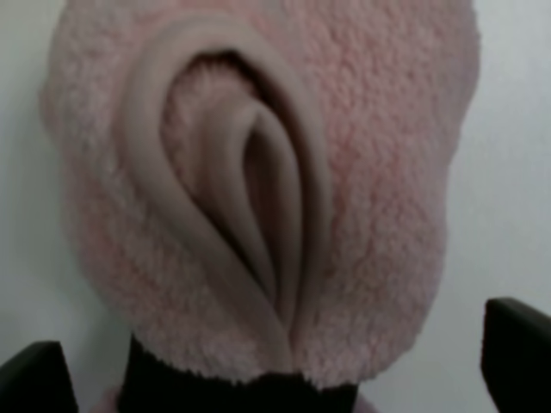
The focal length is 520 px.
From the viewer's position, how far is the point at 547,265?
6.49 inches
